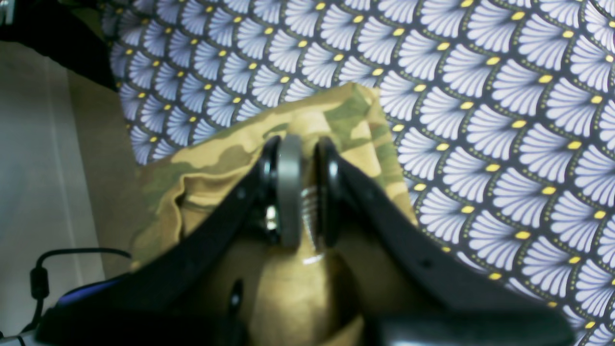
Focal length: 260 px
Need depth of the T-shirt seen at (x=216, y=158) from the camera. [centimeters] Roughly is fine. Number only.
16
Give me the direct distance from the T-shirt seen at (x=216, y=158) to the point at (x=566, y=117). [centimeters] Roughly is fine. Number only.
19
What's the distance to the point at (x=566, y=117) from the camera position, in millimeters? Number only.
139
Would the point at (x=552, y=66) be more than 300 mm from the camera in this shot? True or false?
False.
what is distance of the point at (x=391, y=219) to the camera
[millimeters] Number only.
69
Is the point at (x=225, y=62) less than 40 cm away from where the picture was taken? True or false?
True.
